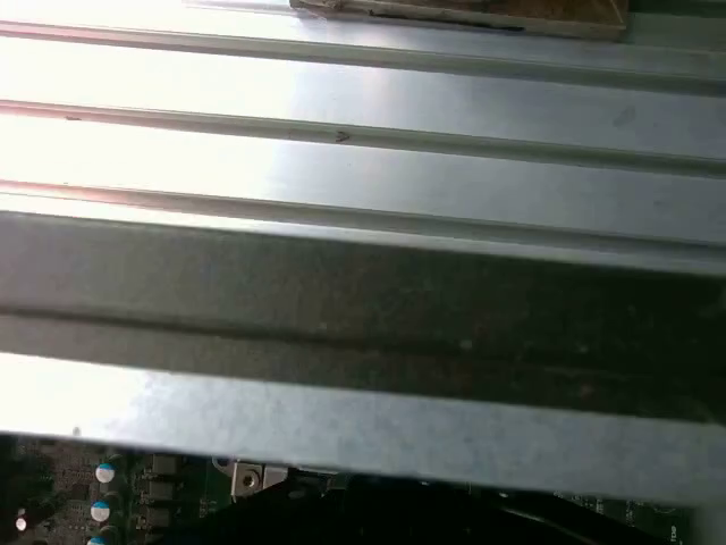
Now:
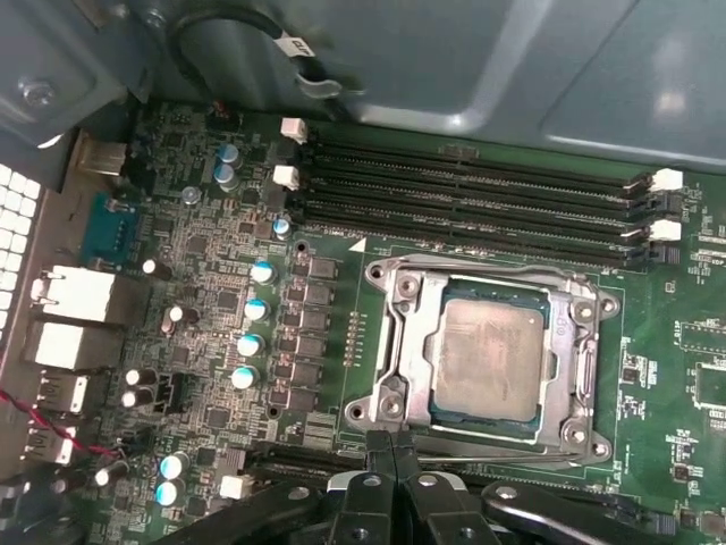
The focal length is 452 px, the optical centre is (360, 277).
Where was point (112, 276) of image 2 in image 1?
out of view
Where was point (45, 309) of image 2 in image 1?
out of view
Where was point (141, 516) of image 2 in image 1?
out of view
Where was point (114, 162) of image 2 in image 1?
out of view
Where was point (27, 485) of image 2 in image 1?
out of view
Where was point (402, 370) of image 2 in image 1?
out of view
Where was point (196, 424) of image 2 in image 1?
out of view
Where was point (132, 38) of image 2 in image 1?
out of view
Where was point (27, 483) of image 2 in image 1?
out of view
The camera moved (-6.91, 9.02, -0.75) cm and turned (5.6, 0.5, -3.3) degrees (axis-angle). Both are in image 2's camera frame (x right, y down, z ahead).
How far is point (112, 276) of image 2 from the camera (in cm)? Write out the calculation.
Same point in image 1: out of view, so can't triangulate
Depth by eye ~ 15.4 cm
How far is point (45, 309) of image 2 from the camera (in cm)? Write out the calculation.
Same point in image 1: out of view, so can't triangulate
Depth by eye ~ 15.2 cm
